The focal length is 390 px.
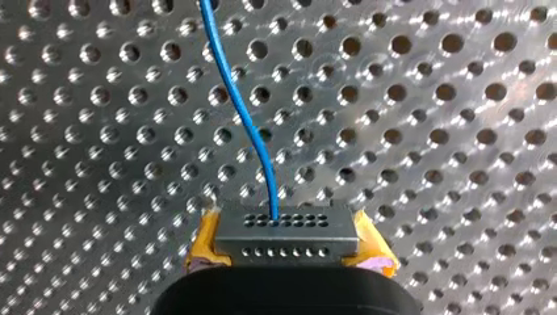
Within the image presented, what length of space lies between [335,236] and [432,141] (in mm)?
92

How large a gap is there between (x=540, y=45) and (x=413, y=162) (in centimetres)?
6.8

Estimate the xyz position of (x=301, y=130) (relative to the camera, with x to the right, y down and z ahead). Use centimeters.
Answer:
(1.0, -1.8, 18.9)

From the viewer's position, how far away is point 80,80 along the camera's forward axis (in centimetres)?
19.3

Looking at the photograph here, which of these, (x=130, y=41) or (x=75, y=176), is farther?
(x=75, y=176)

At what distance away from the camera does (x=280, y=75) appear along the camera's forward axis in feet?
0.586

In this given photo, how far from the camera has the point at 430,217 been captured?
0.650 ft

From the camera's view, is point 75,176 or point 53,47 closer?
point 53,47

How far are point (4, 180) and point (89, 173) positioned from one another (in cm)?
5.5

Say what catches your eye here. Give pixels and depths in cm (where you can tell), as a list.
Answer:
- grey connector [287, 230]: 11.6 cm
- perforated table [426, 131]: 17.9 cm
- blue cable [239, 112]

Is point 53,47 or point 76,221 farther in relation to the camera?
point 76,221

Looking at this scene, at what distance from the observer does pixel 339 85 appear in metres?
0.175

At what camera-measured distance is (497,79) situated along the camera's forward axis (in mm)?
165

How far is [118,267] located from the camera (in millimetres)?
242

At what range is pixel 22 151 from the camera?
0.215 metres

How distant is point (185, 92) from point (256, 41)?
0.142 feet

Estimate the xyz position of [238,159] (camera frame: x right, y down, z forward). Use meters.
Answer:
(-0.021, -0.005, 0.199)

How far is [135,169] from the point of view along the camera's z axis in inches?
8.28
